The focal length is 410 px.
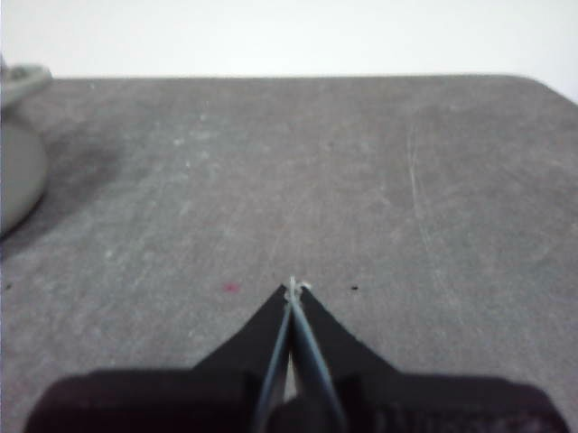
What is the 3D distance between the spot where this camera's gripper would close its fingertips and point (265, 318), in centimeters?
3.3

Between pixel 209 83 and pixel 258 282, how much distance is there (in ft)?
1.603

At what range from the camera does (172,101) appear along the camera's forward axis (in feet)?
1.983

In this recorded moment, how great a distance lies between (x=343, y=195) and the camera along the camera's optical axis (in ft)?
1.279

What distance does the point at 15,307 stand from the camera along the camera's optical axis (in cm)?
27.4

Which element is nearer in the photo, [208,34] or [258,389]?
[258,389]

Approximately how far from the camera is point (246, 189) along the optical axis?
1.311 ft

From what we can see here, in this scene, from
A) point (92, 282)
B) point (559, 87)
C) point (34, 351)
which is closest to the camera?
point (34, 351)

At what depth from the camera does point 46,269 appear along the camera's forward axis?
305mm

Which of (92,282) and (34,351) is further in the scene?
(92,282)

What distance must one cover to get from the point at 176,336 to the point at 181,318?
0.047 feet

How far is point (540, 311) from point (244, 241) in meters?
0.218

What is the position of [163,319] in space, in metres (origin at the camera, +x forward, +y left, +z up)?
(0.266, 0.087, -0.068)

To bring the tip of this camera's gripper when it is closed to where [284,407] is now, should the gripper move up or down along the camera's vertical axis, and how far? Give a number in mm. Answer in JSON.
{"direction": "down", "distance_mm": 21}

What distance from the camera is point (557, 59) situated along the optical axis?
0.706 metres

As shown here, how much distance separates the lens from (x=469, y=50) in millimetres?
698

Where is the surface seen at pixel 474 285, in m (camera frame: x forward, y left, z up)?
(0.291, -0.127, -0.050)

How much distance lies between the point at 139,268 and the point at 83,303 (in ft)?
0.145

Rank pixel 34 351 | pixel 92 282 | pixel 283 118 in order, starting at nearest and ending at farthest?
pixel 34 351
pixel 92 282
pixel 283 118

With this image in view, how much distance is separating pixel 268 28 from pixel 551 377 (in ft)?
2.058

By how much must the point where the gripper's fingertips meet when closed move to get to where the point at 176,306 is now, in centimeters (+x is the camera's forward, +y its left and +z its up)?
(14.2, 8.1, -3.6)

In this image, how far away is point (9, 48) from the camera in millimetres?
681

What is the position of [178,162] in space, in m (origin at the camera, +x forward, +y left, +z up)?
(0.445, 0.129, 0.057)

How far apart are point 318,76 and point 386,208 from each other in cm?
42.2

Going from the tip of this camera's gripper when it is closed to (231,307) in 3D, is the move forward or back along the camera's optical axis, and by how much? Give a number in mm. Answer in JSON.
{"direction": "forward", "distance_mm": 141}

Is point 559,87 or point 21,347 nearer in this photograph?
point 21,347

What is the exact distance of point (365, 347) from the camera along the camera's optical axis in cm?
9.0
